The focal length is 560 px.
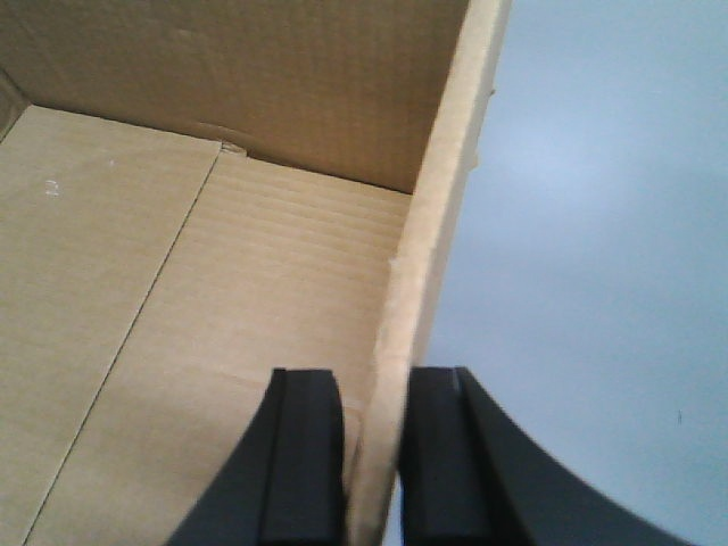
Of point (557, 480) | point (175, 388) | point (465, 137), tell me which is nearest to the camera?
point (557, 480)

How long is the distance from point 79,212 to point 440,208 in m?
0.293

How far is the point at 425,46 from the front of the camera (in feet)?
0.759

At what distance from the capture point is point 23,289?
0.321m

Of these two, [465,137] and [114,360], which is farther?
[114,360]

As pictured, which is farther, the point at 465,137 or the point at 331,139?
the point at 331,139

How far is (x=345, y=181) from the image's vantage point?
1.118ft

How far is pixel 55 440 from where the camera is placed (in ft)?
0.921

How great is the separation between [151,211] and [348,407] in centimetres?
17.7

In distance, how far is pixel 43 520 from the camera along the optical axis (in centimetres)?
26.5

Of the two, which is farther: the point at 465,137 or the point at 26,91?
the point at 26,91

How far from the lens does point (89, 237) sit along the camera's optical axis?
333 millimetres

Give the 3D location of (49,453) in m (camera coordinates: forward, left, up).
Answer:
(0.278, 0.154, -0.098)

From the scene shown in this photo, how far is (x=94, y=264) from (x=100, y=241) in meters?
0.015

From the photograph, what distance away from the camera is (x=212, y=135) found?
1.135ft

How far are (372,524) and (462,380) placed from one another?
0.028 m

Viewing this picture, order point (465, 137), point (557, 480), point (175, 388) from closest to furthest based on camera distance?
point (557, 480), point (465, 137), point (175, 388)

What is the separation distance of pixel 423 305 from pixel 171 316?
0.753ft

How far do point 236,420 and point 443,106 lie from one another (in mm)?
207

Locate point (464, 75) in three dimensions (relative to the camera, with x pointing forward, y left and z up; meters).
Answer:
(0.131, -0.024, 0.041)

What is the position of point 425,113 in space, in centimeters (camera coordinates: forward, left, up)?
(26.7, -3.0, 6.7)

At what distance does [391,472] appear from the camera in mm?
92

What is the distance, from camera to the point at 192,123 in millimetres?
340
